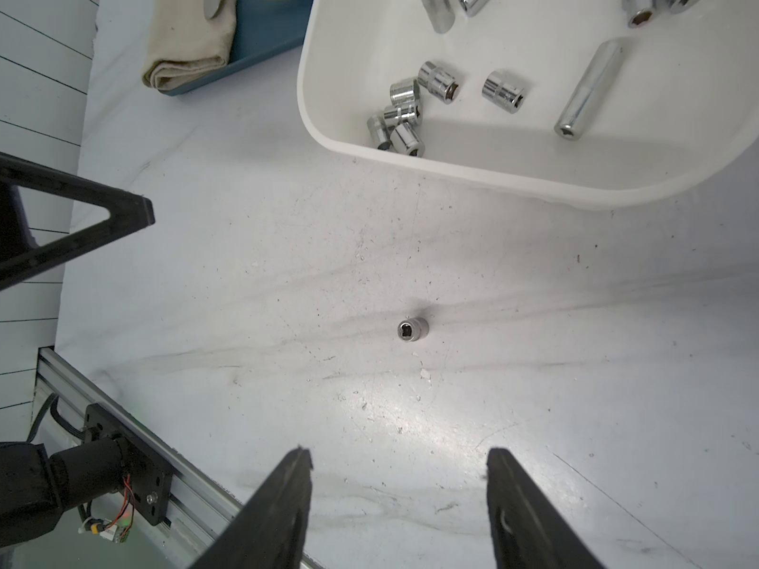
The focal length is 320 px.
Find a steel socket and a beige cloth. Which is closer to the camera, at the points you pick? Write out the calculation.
Steel socket: at (434, 78), depth ≈ 23.2 cm
Beige cloth: at (190, 40), depth ≈ 35.0 cm
Compare the depths: 23.2 < 35.0
Answer: steel socket
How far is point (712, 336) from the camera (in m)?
0.171
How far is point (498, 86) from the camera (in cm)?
21.5
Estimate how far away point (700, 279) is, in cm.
17.4
